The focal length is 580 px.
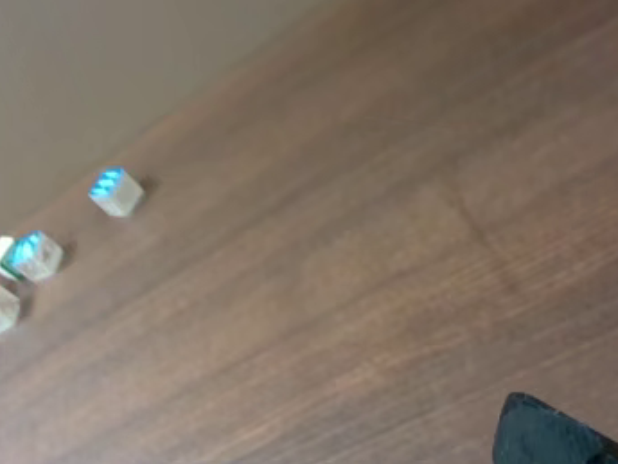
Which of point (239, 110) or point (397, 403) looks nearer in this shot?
point (397, 403)

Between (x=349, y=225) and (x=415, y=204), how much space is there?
41mm

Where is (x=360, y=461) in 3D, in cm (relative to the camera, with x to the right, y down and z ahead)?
(2.1, 10.0, 26.5)

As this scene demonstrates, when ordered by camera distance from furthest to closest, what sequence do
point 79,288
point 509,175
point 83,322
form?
point 79,288 > point 83,322 > point 509,175

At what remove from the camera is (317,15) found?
0.551m

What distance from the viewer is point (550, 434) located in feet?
0.287

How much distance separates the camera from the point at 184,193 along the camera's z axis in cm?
47.4

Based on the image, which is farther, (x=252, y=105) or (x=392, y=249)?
(x=252, y=105)

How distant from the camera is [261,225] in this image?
1.306 ft

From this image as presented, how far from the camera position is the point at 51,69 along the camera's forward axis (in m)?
0.524

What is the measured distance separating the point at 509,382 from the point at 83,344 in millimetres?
293

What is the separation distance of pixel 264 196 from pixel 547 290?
0.661 feet

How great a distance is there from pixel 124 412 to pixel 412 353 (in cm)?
18.1

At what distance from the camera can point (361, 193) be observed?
0.370 meters

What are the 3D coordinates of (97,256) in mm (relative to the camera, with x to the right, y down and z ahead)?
(-181, 21, 480)

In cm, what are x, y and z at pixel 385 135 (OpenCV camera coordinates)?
(4.9, -6.4, 39.4)

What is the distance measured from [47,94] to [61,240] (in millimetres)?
146

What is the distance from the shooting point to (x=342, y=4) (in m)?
0.541

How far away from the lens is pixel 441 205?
0.334 metres

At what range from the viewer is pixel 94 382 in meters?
0.381

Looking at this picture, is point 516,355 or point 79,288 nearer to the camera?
point 516,355

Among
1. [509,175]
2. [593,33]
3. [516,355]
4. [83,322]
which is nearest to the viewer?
[516,355]

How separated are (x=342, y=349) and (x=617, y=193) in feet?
0.479
